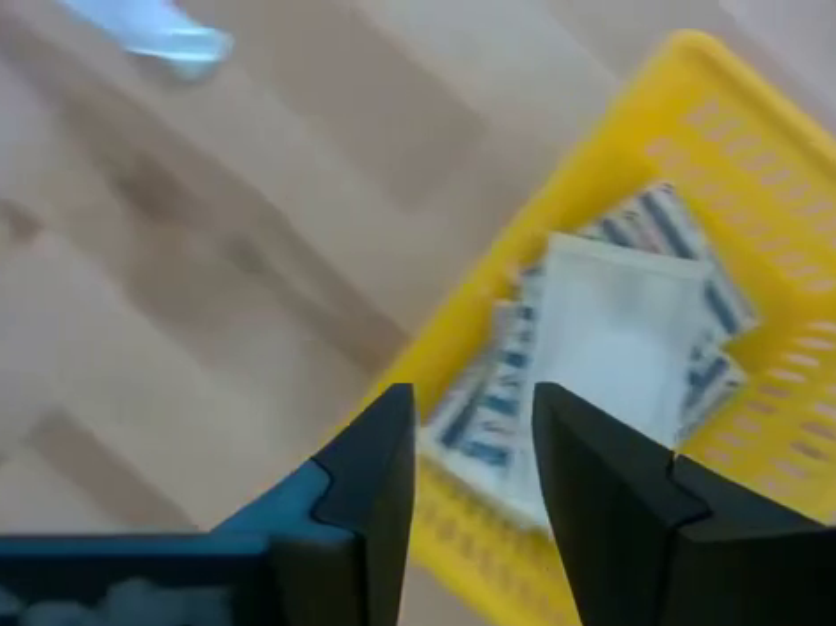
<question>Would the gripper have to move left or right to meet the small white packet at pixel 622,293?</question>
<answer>Right.</answer>
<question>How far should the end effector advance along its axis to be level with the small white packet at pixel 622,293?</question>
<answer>9.2 cm.</answer>
